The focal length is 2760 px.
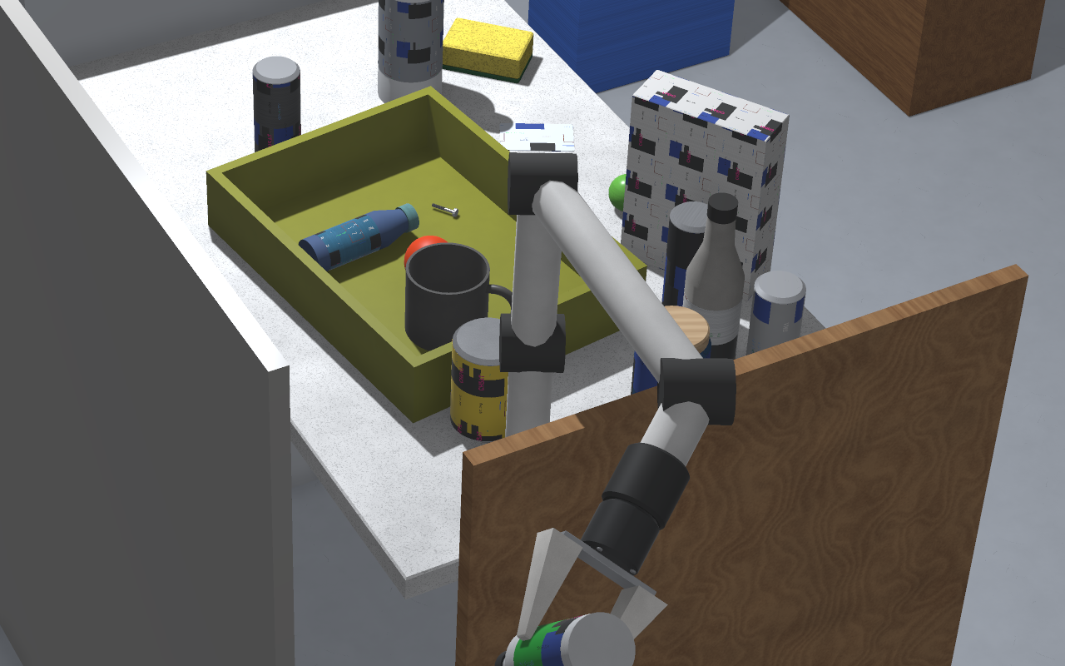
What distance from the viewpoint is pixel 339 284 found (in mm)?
2875

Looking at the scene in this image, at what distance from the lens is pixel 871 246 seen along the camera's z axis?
14.460 feet

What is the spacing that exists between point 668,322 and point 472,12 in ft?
3.795

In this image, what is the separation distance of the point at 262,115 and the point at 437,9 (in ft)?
0.820

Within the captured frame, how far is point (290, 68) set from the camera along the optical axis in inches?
121.01

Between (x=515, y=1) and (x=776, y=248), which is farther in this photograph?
(x=515, y=1)

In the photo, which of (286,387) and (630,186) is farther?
(630,186)

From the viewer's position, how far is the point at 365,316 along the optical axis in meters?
2.836

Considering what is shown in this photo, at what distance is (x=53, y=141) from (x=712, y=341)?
69.8 cm

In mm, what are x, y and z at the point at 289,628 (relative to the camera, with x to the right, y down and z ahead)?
(-228, 278, 2593)

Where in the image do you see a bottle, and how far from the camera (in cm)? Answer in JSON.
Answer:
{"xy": [718, 277], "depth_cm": 278.4}

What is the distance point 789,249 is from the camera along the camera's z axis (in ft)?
14.414

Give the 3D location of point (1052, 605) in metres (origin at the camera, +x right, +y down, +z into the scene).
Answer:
(0.716, 0.375, 3.797)

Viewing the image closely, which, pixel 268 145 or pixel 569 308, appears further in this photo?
pixel 268 145

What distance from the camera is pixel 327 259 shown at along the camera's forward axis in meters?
2.979

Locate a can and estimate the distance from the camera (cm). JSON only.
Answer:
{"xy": [478, 382], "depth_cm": 275.2}

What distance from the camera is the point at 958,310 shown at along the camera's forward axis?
8.541 ft

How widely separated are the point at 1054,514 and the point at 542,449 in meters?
1.698

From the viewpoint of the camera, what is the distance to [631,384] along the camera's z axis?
288.7 centimetres
